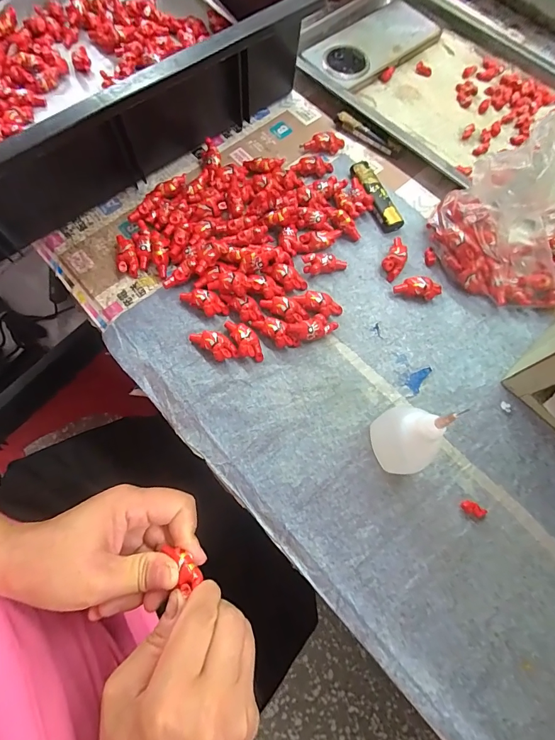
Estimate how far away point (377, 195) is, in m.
0.360
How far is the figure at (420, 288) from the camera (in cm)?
33.0
